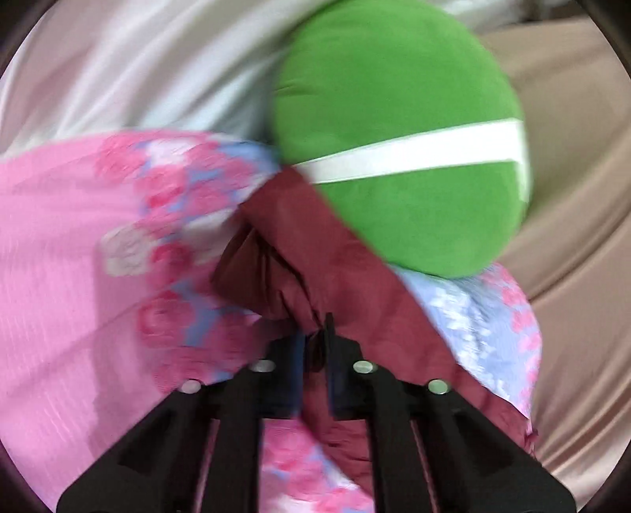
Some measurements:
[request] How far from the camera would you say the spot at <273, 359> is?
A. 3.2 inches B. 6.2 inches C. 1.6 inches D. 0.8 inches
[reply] A
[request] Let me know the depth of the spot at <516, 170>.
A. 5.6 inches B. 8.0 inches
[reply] A
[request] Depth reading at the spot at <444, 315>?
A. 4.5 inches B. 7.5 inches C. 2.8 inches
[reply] B
